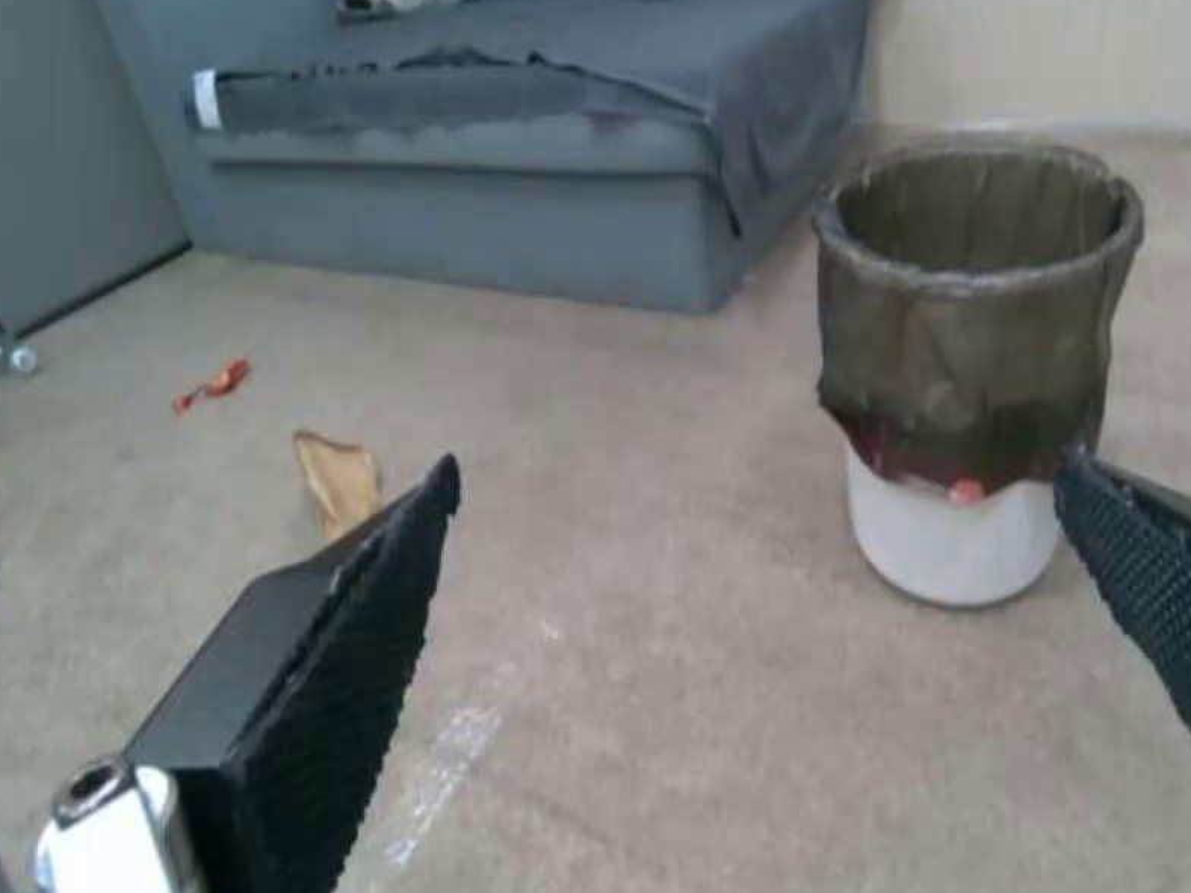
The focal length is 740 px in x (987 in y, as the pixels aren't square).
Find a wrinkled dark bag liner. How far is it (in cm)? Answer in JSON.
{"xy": [971, 372], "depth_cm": 49.1}
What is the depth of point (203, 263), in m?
1.659
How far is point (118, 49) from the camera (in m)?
1.546
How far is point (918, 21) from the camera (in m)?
1.579
